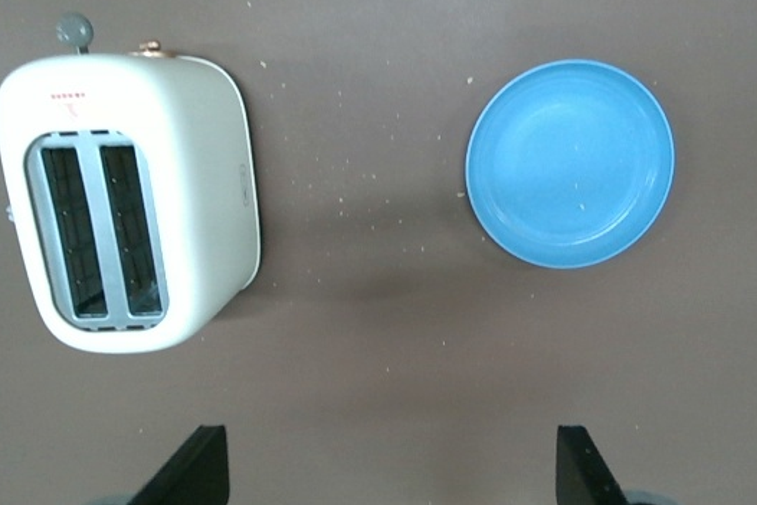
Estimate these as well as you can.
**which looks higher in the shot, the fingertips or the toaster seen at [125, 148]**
In the shot, the toaster seen at [125, 148] appears higher than the fingertips.

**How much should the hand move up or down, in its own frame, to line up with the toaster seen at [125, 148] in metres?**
A correction of 0.098 m up.

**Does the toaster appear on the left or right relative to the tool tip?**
Left, I think.

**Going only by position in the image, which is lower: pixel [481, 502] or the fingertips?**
In the image, pixel [481, 502] appears lower than the fingertips.

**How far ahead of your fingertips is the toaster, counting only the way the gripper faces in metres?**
Roughly 0.265 m ahead of the tips.

